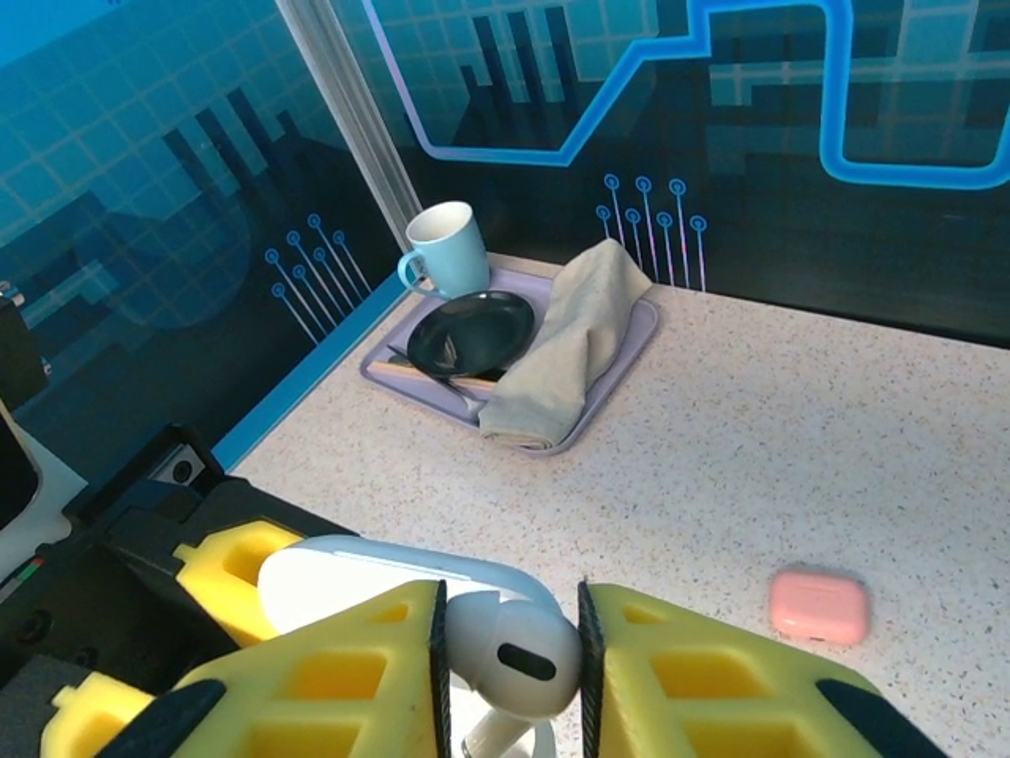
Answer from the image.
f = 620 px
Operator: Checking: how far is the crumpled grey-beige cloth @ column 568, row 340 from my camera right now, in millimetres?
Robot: Close to 595 mm.
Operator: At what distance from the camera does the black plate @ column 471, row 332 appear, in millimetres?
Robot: Roughly 720 mm.
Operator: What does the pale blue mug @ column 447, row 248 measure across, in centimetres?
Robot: About 10.5 cm across.
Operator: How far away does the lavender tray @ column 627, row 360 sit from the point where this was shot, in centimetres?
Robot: About 62.5 cm.
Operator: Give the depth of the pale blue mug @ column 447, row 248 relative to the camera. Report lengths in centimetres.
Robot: Approximately 71.0 cm.
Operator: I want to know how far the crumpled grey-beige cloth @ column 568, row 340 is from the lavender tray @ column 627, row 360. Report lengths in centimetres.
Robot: Roughly 7.1 cm.
